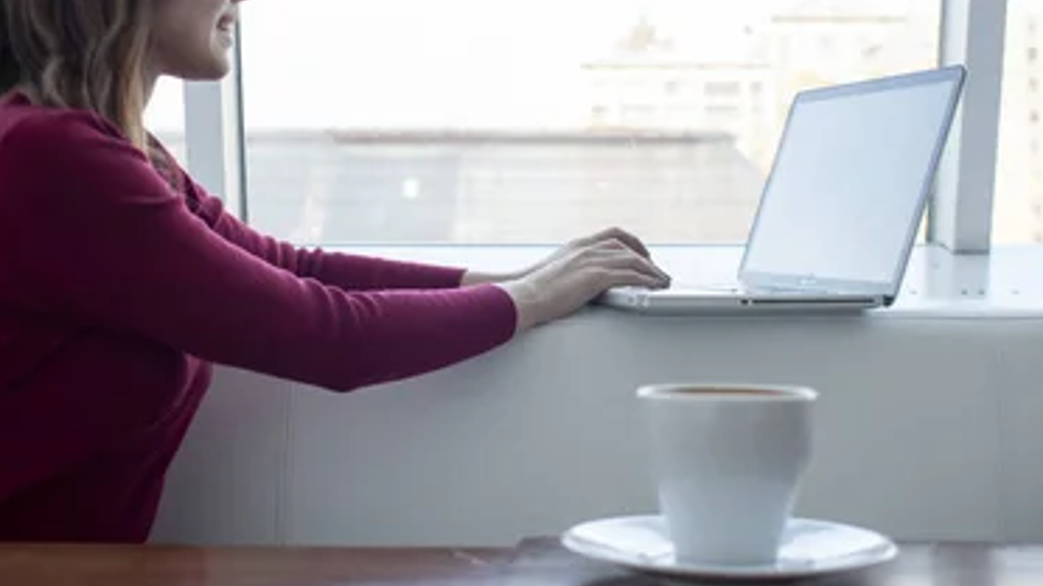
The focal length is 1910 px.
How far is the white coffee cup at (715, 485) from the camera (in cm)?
92.7
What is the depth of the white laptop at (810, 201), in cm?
207.8
